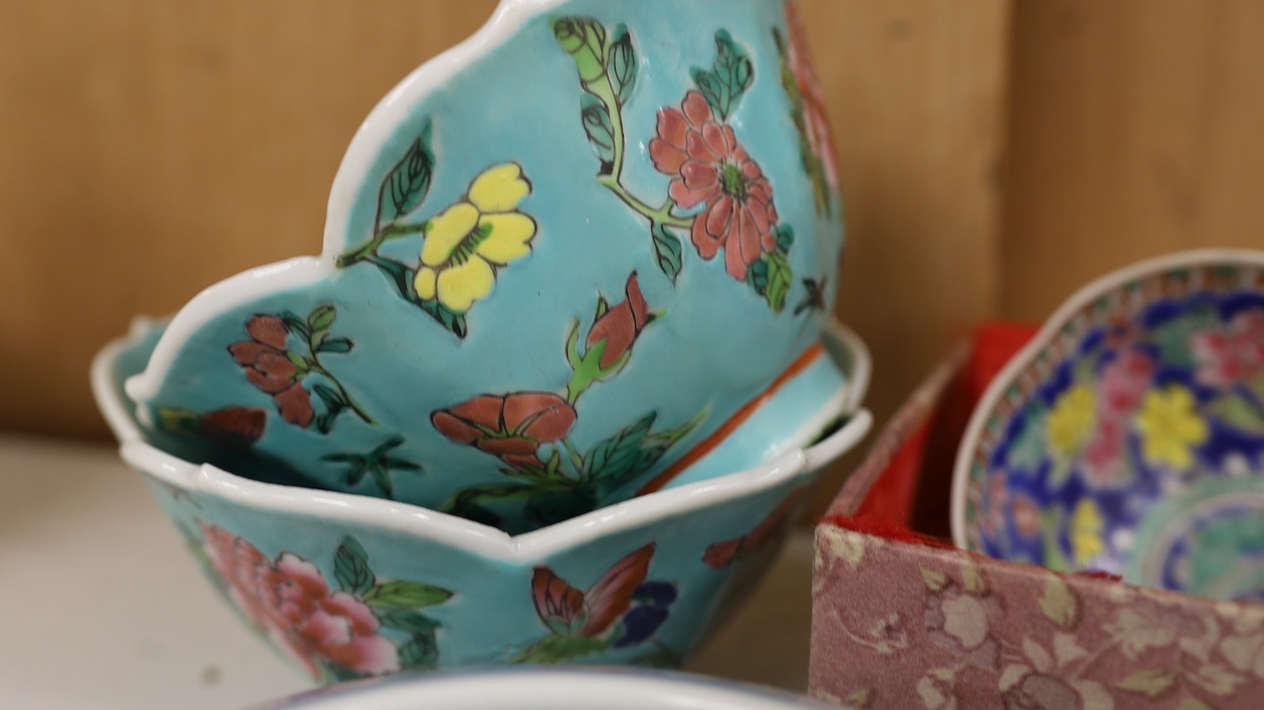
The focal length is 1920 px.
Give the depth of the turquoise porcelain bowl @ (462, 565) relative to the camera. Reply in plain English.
The turquoise porcelain bowl @ (462, 565) sits about 27.9 cm away.

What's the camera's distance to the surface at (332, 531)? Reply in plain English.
About 28.0 cm from the camera.

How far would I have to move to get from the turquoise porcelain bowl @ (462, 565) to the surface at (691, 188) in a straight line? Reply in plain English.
Around 6.4 cm.

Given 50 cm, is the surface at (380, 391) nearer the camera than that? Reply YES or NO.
YES

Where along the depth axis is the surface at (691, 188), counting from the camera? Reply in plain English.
I'd say 27.9 cm.

